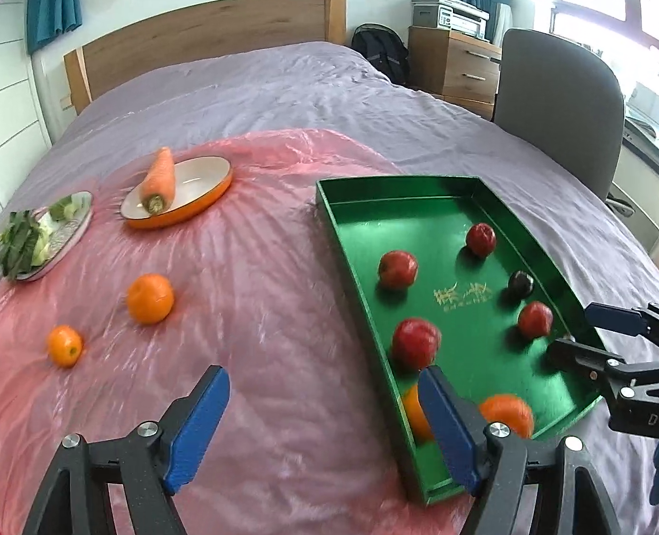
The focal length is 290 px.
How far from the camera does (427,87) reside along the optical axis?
4.697 feet

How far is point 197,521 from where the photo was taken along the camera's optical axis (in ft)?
0.362

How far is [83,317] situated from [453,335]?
0.347 meters

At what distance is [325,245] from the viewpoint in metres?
0.269

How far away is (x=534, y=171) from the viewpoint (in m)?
0.444

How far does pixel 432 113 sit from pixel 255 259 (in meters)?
0.643

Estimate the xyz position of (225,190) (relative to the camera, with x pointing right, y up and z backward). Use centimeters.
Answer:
(-13.4, 10.2, -35.7)

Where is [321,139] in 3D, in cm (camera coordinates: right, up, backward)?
(-1.1, 19.3, -40.9)

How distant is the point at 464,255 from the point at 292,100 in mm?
644

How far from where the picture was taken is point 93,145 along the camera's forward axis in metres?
0.597

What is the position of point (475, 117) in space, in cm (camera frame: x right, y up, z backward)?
(40.4, 42.5, -66.2)

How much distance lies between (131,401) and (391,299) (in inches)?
8.85

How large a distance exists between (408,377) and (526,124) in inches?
29.51

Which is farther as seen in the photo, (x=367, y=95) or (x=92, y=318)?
(x=367, y=95)

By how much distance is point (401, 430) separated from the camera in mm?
141

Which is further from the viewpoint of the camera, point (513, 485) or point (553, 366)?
point (553, 366)

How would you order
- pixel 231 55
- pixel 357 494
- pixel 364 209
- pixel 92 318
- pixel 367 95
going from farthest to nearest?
pixel 231 55
pixel 367 95
pixel 364 209
pixel 92 318
pixel 357 494

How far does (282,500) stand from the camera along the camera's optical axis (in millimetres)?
126

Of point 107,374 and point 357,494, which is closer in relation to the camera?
point 357,494

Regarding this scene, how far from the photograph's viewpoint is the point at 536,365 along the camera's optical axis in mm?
191

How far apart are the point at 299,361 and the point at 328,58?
1.343 m

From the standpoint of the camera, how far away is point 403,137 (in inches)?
19.89

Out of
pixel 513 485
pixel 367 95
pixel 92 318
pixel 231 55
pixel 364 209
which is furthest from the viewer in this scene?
pixel 231 55
